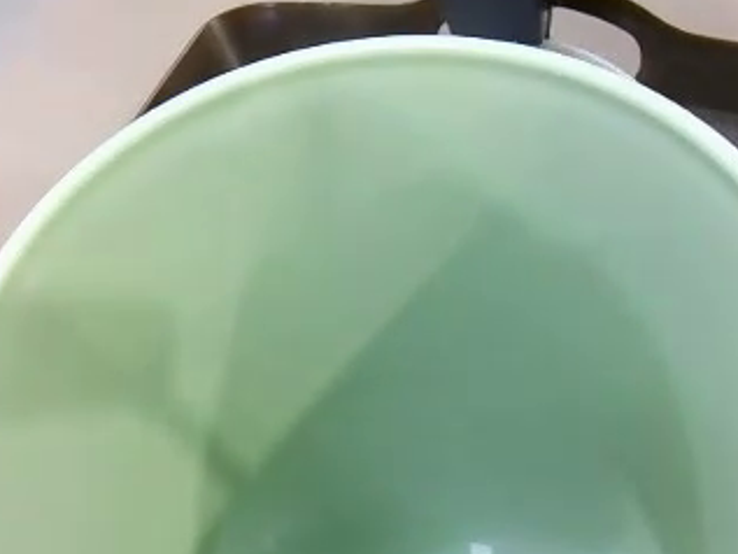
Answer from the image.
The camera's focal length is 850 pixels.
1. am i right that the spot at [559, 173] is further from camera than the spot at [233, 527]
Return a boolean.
False
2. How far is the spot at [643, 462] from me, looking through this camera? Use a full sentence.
The range from the camera to the spot at [643, 462] is 12.4 cm.
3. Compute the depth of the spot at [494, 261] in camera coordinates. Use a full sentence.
The spot at [494, 261] lies at roughly 12.4 cm from the camera.
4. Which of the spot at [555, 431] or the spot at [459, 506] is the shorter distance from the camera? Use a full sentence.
From the camera's viewpoint, the closer of the spot at [555, 431] and the spot at [459, 506] is the spot at [555, 431].
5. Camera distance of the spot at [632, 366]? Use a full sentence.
The spot at [632, 366] appears at a camera distance of 11.8 cm.
